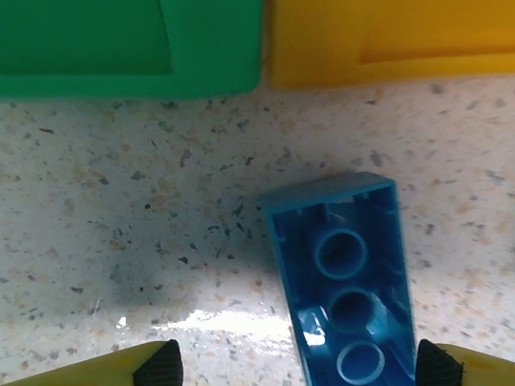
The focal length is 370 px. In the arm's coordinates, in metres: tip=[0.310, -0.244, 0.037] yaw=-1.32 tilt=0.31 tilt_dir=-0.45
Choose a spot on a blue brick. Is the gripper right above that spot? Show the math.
Blue brick: at (340, 292)
Where the gripper would land: (283, 315)
Gap right in the picture ~ 0.014 m
Gap up in the picture ~ 0.013 m
Picture right, in the arm's axes = (cos(yaw), sin(yaw)) = (cos(-1.32), sin(-1.32)) = (0.248, -0.969)
Picture up, in the arm's axes = (-sin(yaw), cos(yaw)) = (0.969, 0.248)
Move = gap right * picture right + gap up * picture up = 0.014 * (0.248, -0.969) + 0.013 * (0.969, 0.248) = (0.016, -0.010) m
Target = tip + move = (0.310, -0.244) + (0.016, -0.010) = (0.326, -0.254) m
Distance to move = sqrt(0.016**2 + (-0.010)**2) = 0.019 m
Lined up (within 0.02 m)? 0.019 < 0.02, so yes
